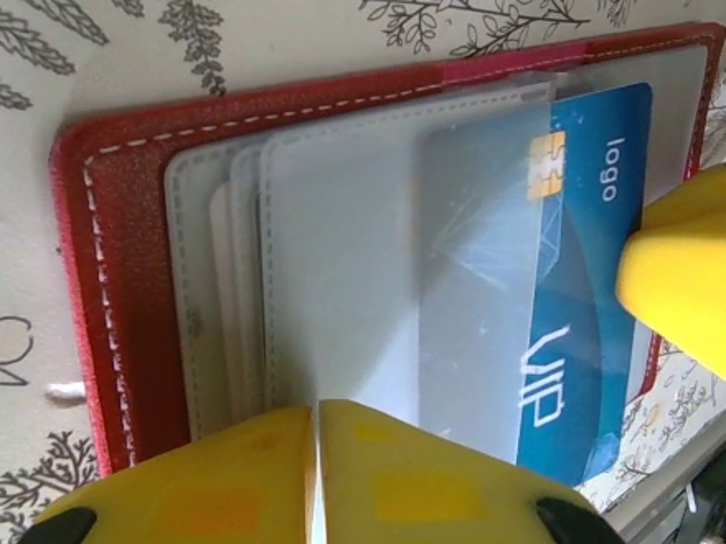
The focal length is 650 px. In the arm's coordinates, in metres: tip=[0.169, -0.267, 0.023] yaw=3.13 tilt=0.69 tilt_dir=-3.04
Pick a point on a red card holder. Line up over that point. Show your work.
Red card holder: pixel (124, 281)
Spot straight below the gripper: (272, 398)
Offset right in the image ≈ -0.022 m
Offset up in the image ≈ 0.030 m
Image right, in the arm's axes = (cos(yaw), sin(yaw)) = (cos(3.13), sin(3.13)) = (-1.000, 0.012)
Image up, in the arm's axes = (-sin(yaw), cos(yaw)) = (-0.012, -1.000)
Move = offset right · image right + offset up · image up = -0.022 · (-1.000, 0.012) + 0.030 · (-0.012, -1.000) = (0.022, -0.030) m
Target = tip + move = (0.169, -0.267) + (0.022, -0.030) = (0.191, -0.297) m
Length of the move = √(0.022² + (-0.030)²) = 0.037 m
Already lined up (within 0.02 m)? 0.037 ≥ 0.02, so no
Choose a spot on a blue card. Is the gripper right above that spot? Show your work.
Blue card: pixel (578, 314)
Spot straight below the gripper: (272, 398)
Offset right in the image ≈ 0.062 m
Offset up in the image ≈ -0.002 m
Image right, in the arm's axes = (cos(yaw), sin(yaw)) = (cos(3.13), sin(3.13)) = (-1.000, 0.012)
Image up, in the arm's axes = (-sin(yaw), cos(yaw)) = (-0.012, -1.000)
Move = offset right · image right + offset up · image up = 0.062 · (-1.000, 0.012) + (-0.002) · (-0.012, -1.000) = (-0.062, 0.003) m
Target = tip + move = (0.169, -0.267) + (-0.062, 0.003) = (0.107, -0.264) m
Length of the move = √((-0.062)² + 0.003²) = 0.062 m
Lined up (within 0.02 m)? 0.062 ≥ 0.02, so no
